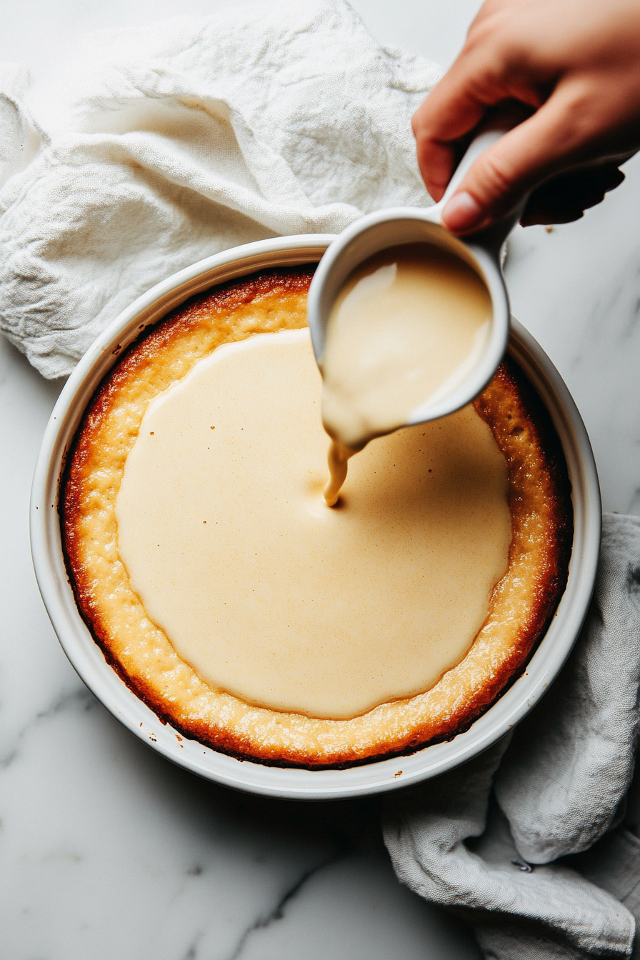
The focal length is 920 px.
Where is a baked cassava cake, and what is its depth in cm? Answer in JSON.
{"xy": [301, 566], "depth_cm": 41.9}
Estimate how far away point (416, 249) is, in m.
0.364
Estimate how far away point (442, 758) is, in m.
0.412
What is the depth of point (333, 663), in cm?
41.6
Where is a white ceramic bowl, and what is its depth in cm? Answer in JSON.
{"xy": [246, 768], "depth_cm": 41.4}
